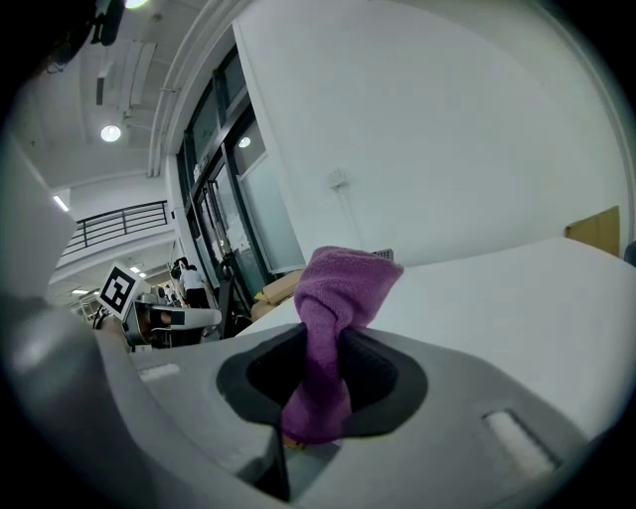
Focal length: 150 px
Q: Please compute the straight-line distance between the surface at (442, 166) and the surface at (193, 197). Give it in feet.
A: Estimated: 12.6 ft.
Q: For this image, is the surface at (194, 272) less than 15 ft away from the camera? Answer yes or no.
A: Yes
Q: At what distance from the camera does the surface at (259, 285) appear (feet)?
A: 6.6 ft, roughly.
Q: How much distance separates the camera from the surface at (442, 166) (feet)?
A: It's roughly 1.6 ft from the lens.
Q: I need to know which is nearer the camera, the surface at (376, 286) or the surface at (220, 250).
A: That's the surface at (376, 286).
